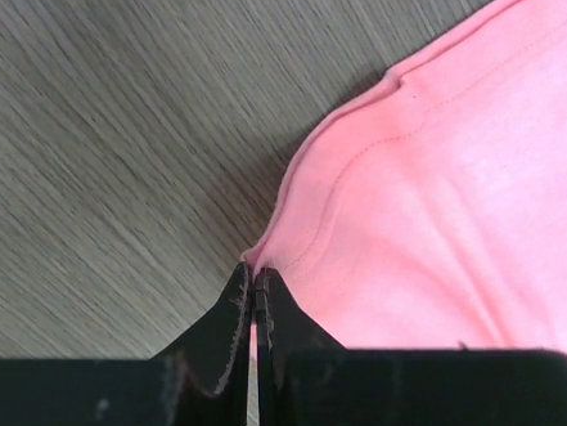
Please tell me the depth of the spot at (x=234, y=8) as seen from the camera. Roughly is fine. Answer in a sentence.
From the viewpoint of this photo, the spot at (x=234, y=8) is 16 cm away.

Work out how far the spot at (x=18, y=309) is from the camera's viewpoint. Roughly is fine. Answer in a sentence.
From the lens, the spot at (x=18, y=309) is about 17 cm away.

the depth at the spot at (x=115, y=313)? Roughly is fine. Answer in a sentence.
The image puts the spot at (x=115, y=313) at a depth of 18 cm.

How far does the spot at (x=88, y=254) lie from the point of view of this shot? Roughly is fine. Tell me briefly.
The depth of the spot at (x=88, y=254) is 17 cm.

